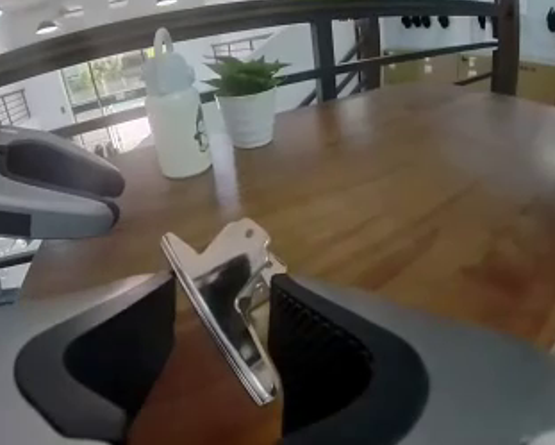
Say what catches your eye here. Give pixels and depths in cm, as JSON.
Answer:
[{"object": "clip", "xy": [231, 311], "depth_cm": 19.2}]

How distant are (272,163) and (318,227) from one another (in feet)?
0.522

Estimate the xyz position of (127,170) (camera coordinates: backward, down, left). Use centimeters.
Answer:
(-42.6, -8.2, 26.4)

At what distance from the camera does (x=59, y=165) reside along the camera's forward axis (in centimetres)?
16.7

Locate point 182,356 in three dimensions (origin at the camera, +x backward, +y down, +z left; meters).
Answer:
(-0.179, 0.095, 0.060)

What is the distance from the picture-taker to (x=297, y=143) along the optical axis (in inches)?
17.87

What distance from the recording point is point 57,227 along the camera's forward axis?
14.1 centimetres

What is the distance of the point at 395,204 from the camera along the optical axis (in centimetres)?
29.4

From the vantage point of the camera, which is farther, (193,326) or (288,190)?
(288,190)

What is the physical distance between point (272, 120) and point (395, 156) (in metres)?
0.206

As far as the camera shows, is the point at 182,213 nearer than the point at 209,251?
No

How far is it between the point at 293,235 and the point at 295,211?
0.126 feet

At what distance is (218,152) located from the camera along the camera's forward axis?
17.80 inches

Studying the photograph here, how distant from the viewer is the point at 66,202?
14.0 centimetres

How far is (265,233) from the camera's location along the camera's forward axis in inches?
8.06

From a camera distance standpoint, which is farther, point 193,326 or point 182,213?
point 182,213

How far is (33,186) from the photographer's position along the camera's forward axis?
0.418 ft

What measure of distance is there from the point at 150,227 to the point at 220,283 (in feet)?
0.460
